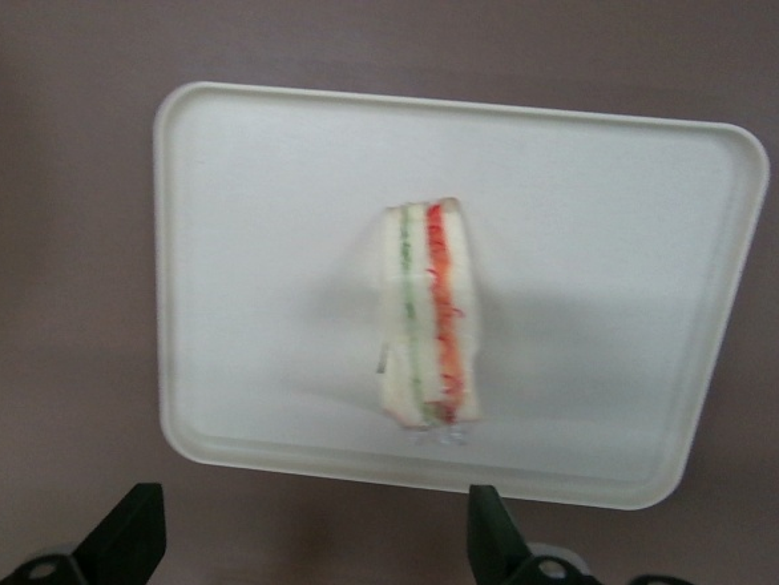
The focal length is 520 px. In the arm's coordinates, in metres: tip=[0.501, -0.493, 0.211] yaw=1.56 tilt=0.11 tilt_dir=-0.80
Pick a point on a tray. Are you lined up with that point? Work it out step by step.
Tray: at (610, 222)
Going straight down, the gripper lands at: (362, 329)
Gap right in the image ≈ 0.160 m
Gap up in the image ≈ 0.073 m
Image right, in the arm's axes = (cos(yaw), sin(yaw)) = (cos(1.56), sin(1.56)) = (0.011, 1.000)
Image up, in the arm's axes = (-sin(yaw), cos(yaw)) = (-1.000, 0.011)
Move = gap right × image right + gap up × image up = 0.160 × (0.011, 1.000) + 0.073 × (-1.000, 0.011) = (-0.071, 0.161) m
Target = tip + move = (0.501, -0.493) + (-0.071, 0.161) = (0.430, -0.332) m
Distance to move = √((-0.071)² + 0.161²) = 0.176 m
Lined up (within 0.02 m)? 0.176 ≥ 0.02, so no
